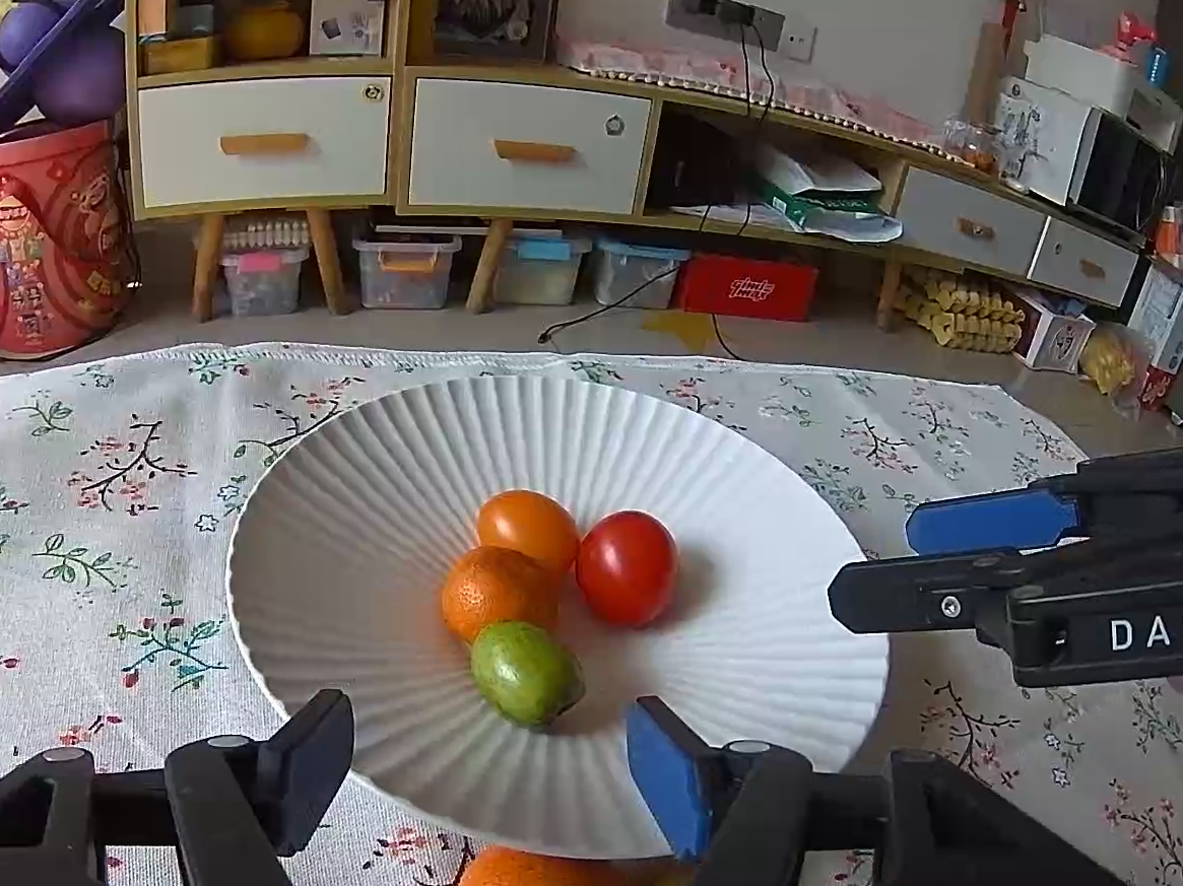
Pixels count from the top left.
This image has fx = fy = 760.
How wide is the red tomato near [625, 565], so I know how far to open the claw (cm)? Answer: 3.5 centimeters.
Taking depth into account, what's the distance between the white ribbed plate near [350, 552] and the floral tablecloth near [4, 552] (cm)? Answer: 14.1 centimeters.
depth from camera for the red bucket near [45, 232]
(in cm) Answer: 90.4 centimeters.
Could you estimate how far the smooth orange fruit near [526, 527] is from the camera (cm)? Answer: 25.6 centimeters.
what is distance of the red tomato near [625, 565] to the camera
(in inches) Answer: 9.6 inches.
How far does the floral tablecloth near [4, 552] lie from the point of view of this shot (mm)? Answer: 249 millimeters.
